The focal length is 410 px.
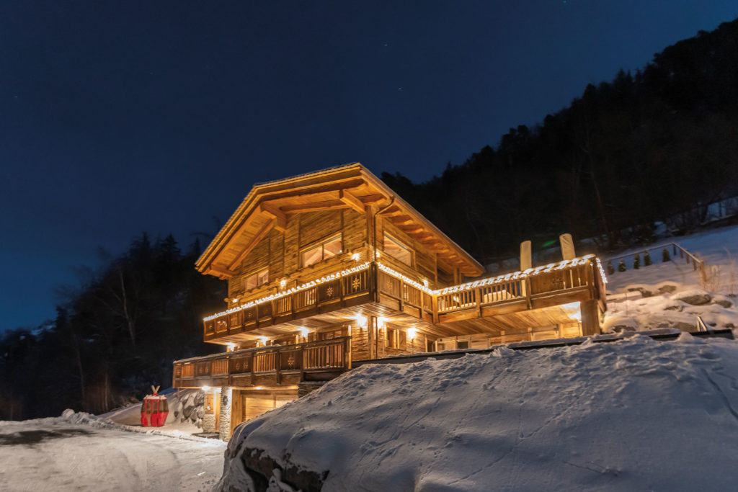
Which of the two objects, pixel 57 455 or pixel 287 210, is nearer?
pixel 57 455

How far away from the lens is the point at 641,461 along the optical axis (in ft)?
12.9

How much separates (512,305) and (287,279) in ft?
32.4

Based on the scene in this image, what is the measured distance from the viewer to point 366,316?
15008mm

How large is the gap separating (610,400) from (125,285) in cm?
4489

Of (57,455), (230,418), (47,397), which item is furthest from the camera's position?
(47,397)

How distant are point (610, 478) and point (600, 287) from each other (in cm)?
1090

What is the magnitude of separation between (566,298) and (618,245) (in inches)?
912

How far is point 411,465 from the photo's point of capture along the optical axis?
5004 mm

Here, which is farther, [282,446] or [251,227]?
[251,227]

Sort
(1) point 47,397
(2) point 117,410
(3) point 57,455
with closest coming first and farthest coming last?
1. (3) point 57,455
2. (2) point 117,410
3. (1) point 47,397

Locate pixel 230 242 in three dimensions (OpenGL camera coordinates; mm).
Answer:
(-7435, 193, -22047)

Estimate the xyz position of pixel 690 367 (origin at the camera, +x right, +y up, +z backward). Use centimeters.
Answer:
(404, -153, -517)

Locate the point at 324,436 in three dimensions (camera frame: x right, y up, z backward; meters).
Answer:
(-0.69, -2.99, -6.43)

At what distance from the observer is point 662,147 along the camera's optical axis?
104 feet

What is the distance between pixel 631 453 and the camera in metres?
4.06

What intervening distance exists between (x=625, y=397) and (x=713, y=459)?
3.98 feet

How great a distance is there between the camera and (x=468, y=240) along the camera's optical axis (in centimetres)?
4034

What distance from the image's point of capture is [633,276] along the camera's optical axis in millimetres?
20734

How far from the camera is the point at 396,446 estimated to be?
5.57 m

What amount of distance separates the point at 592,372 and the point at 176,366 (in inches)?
814

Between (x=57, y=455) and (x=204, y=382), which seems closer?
(x=57, y=455)

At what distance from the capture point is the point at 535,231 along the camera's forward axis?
37.7m
